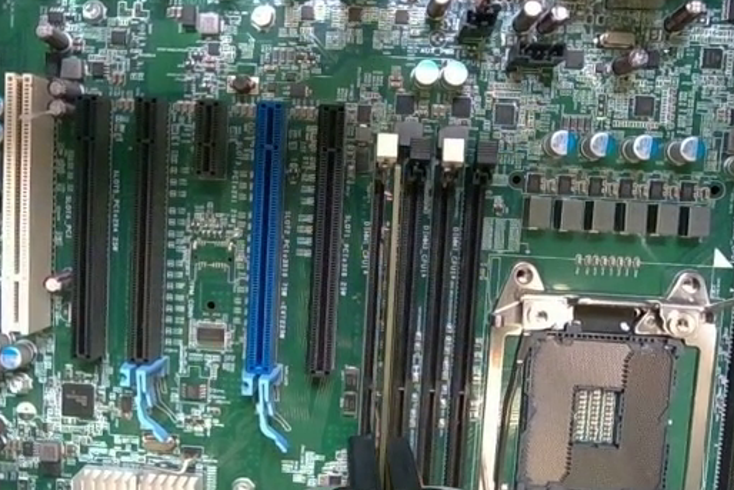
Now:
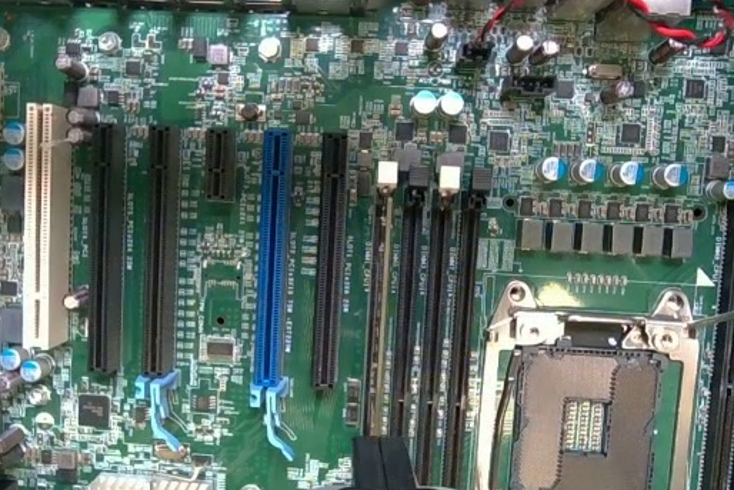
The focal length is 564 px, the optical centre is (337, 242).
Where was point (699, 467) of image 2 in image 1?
[716, 460]
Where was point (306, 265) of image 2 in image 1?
[301, 245]
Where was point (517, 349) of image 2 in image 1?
[524, 334]
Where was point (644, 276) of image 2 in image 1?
[658, 257]
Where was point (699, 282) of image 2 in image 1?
[716, 263]
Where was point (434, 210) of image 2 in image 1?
[437, 187]
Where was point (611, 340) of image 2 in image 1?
[624, 325]
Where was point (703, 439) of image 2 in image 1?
[720, 430]
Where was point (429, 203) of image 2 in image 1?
[431, 180]
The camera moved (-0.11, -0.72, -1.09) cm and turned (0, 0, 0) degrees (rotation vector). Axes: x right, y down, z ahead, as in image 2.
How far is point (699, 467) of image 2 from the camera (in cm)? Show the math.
In image 1: (716, 460)
Lens distortion: small
With the camera's turn undone = (716, 460) rotated by (0, 0, 0) degrees = (716, 460)
Shift in x = 716 − 699 = 17 px
Pixels from centre = 716 − 337 = 379 px
Depth = (focal length × move right − pixels from centre × move ahead) / shift = (564 × (-0.11) − 379 × (-1.09)) / 17 = (-62.04 − (-413.11)) / 17 = 351.07 / 17 = 20.7 cm
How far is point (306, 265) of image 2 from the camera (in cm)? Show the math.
In image 1: (301, 245)
Lens distortion: small
With the camera's turn undone = (301, 245) rotated by (0, 0, 0) degrees = (301, 245)
Shift in y = 245 − 265 = -20 px
Pixels from centre = 245 − 242 = 3 px
Depth = (focal length × move down − pixels from centre × move ahead) / shift = (564 × (-0.72) − 3 × (-1.09)) / (-20) = (-406.08 − (-3.27)) / (-20) = -402.81 / (-20) = 20.1 cm
